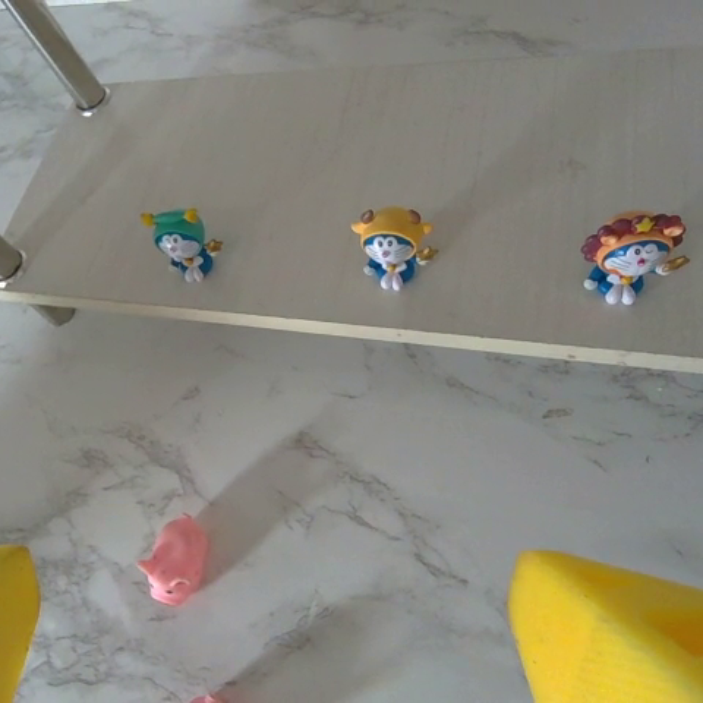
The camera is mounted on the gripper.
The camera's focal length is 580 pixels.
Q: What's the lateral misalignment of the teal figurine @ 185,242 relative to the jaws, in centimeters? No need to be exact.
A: left by 5
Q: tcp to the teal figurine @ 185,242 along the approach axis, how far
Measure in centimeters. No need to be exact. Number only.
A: 25
